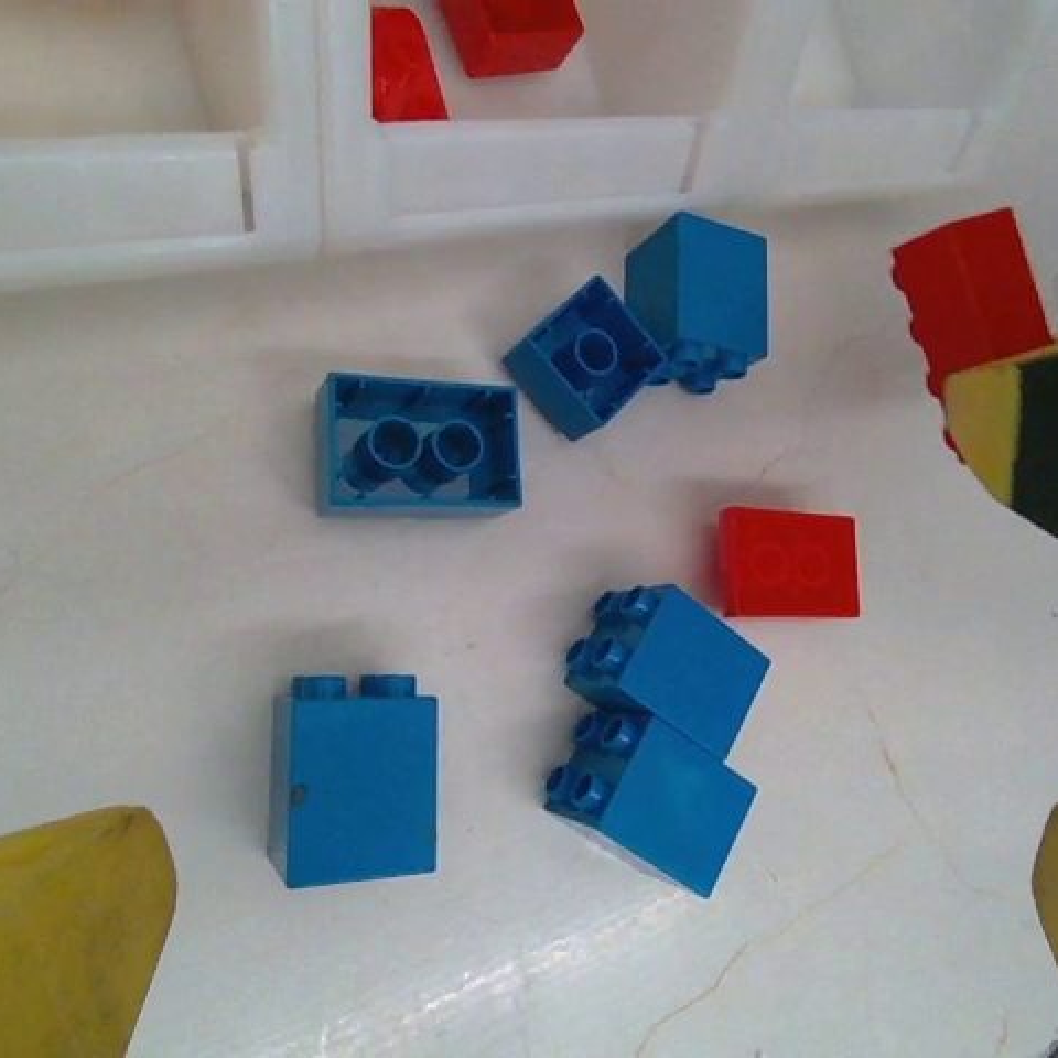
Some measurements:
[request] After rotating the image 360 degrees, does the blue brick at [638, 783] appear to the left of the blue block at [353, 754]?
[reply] no
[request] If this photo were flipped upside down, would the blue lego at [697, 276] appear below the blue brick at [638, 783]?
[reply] yes
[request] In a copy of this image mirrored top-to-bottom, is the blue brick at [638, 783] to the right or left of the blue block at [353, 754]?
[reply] right
